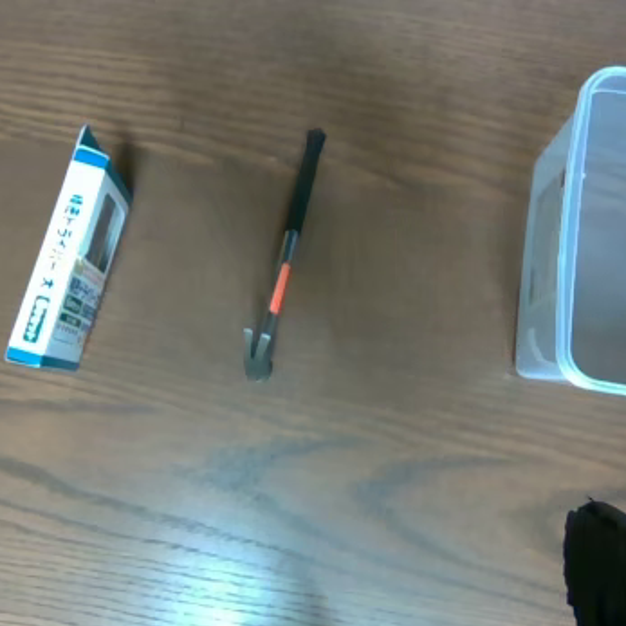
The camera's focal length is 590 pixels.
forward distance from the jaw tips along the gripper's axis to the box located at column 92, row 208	27.3 centimeters.
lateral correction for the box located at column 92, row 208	Left.
